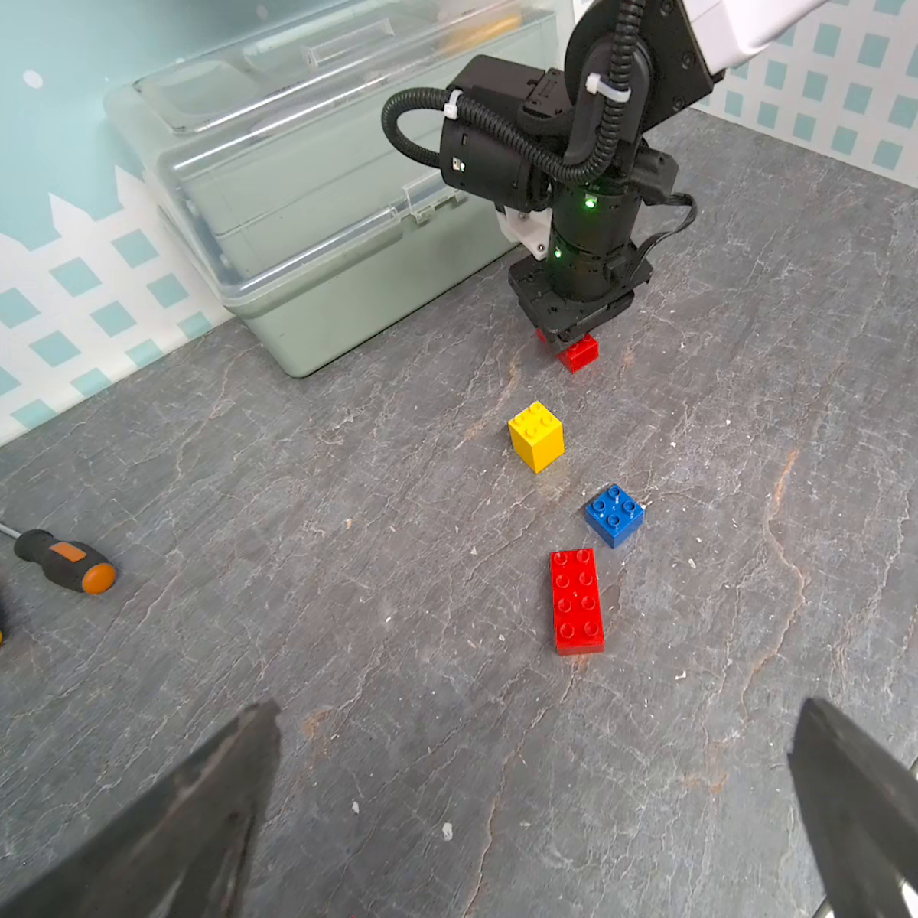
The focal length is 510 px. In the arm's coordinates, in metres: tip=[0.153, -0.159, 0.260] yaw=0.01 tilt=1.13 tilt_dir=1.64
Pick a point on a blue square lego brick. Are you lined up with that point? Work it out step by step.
Blue square lego brick: at (615, 514)
Going straight down, the gripper lands at: (588, 825)
Offset right in the image ≈ 0.034 m
Offset up in the image ≈ 0.177 m
Image right, in the arm's axes = (cos(yaw), sin(yaw)) = (cos(0.01), sin(0.01)) = (1.000, 0.010)
Image up, in the arm's axes = (-sin(yaw), cos(yaw)) = (-0.010, 1.000)
Move = offset right × image right + offset up × image up = 0.034 × (1.000, 0.010) + 0.177 × (-0.010, 1.000) = (0.032, 0.177) m
New position = tip + move = (0.153, -0.159) + (0.032, 0.177) = (0.185, 0.018) m
Length of the move = √(0.032² + 0.177²) = 0.180 m
Lined up (within 0.02 m)? 0.180 ≥ 0.02, so no
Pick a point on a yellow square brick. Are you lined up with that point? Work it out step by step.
Yellow square brick: at (538, 441)
Going straight down, the gripper lands at: (588, 825)
Offset right in the image ≈ -0.021 m
Offset up in the image ≈ 0.234 m
Image right, in the arm's axes = (cos(yaw), sin(yaw)) = (cos(0.01), sin(0.01)) = (1.000, 0.010)
Image up, in the arm's axes = (-sin(yaw), cos(yaw)) = (-0.010, 1.000)
Move = offset right × image right + offset up × image up = -0.021 × (1.000, 0.010) + 0.234 × (-0.010, 1.000) = (-0.023, 0.234) m
New position = tip + move = (0.153, -0.159) + (-0.023, 0.234) = (0.130, 0.075) m
Length of the move = √((-0.023)² + 0.234²) = 0.235 m
Lined up (within 0.02 m)? 0.235 ≥ 0.02, so no
